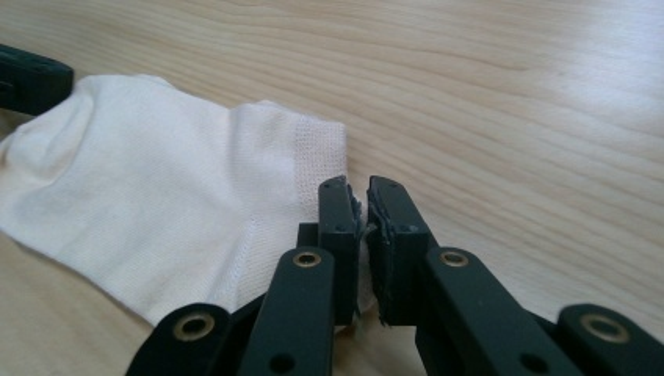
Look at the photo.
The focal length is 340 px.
Question: Estimate, in the real 3D scene, the distance from point x=588, y=83 to point x=658, y=213. Measure in m.
Answer: about 0.06 m

Question: From the camera's point of view, how much farther is point x=50, y=270 than the ribbed cuff @ x=318, y=159? Measure in m.
Answer: about 0.03 m

Question: From the camera, how far is point x=129, y=193? Measure in m.
Answer: about 0.12 m

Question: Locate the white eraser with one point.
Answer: I can't tell, because I don't see any white eraser.

